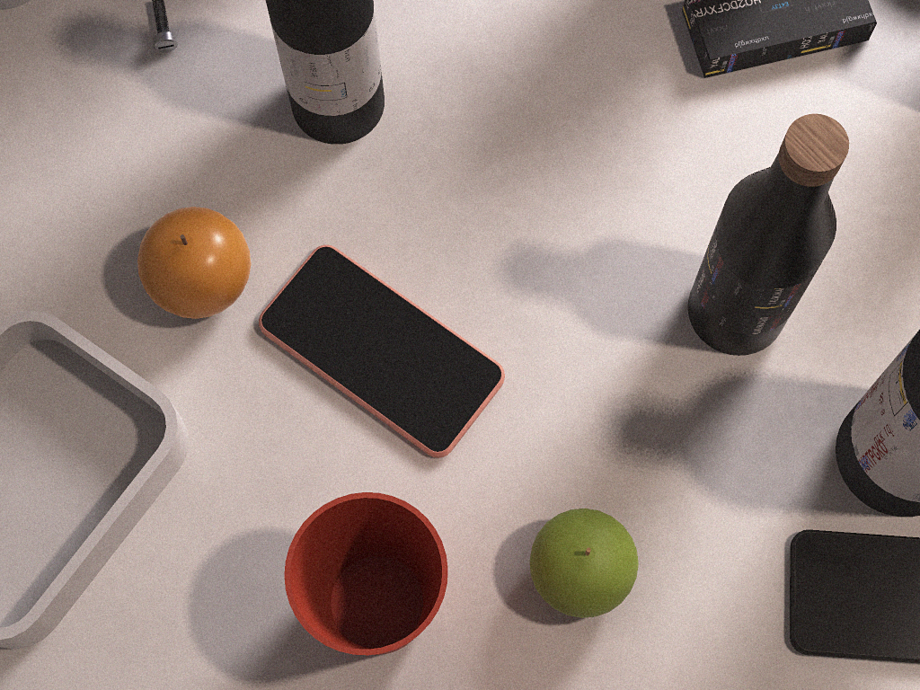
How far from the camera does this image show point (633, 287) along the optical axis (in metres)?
0.95

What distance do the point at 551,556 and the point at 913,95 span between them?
393mm

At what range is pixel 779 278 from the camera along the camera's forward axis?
807 millimetres

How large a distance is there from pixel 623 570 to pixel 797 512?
4.94 inches

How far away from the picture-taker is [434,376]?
92.0cm

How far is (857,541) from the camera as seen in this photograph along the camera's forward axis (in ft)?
2.91

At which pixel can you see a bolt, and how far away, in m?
(163, 32), 0.988 m

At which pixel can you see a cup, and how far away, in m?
(366, 573), 0.887 m

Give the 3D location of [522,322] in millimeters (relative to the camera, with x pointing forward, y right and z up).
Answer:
(940, 38, 14)

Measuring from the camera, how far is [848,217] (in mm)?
960

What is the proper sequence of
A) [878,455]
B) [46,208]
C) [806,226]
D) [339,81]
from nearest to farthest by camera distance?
[806,226] < [878,455] < [339,81] < [46,208]

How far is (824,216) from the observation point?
779mm

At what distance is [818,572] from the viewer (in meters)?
0.88

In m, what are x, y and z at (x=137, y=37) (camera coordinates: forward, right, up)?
(1.004, -0.211, 0.201)

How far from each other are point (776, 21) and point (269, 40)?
327mm

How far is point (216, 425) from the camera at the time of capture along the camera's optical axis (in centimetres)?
92.0

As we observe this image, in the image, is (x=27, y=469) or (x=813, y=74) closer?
(x=27, y=469)

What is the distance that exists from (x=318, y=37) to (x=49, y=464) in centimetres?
29.8

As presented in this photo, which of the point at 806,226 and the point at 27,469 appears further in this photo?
the point at 27,469
